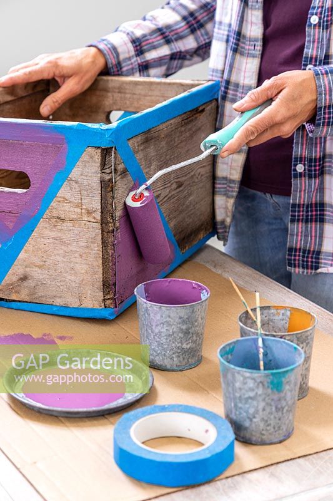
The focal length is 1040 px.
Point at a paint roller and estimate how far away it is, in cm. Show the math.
Pixel: (149, 203)
Opposite edges: (137, 241), (270, 99)
Size in pixels = sqrt((270 - 137)**2 + (241 - 99)**2) = 195 px
Physical size ~ 24.5 cm
Distance from the camera = focal length * physical size / size in pixels = 1040 * 24.5 / 195 = 130.7 cm
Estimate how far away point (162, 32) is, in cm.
166.2
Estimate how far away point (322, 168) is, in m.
1.516
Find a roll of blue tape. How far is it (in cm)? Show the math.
Pixel: (173, 462)
Opposite edges: (114, 443), (233, 446)
Size in pixels = sqrt((233 - 114)**2 + (446 - 443)**2) = 119 px
Physical size ~ 12.0 cm
Distance from the camera = focal length * physical size / size in pixels = 1040 * 12.0 / 119 = 104.9 cm
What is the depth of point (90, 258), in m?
1.311
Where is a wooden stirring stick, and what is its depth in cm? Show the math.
Pixel: (259, 332)
Opposite edges: (257, 292), (262, 370)
Size in pixels = sqrt((262 - 257)**2 + (370 - 292)**2) = 78 px
Physical size ~ 8.2 cm
Distance from the camera = focal length * physical size / size in pixels = 1040 * 8.2 / 78 = 109.3 cm
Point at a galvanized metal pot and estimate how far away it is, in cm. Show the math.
Pixel: (260, 388)
Opposite edges: (256, 338), (262, 443)
Size in pixels = sqrt((262 - 256)**2 + (443 - 338)**2) = 105 px
Physical size ~ 10.8 cm
Distance from the camera = focal length * physical size / size in pixels = 1040 * 10.8 / 105 = 107.0 cm
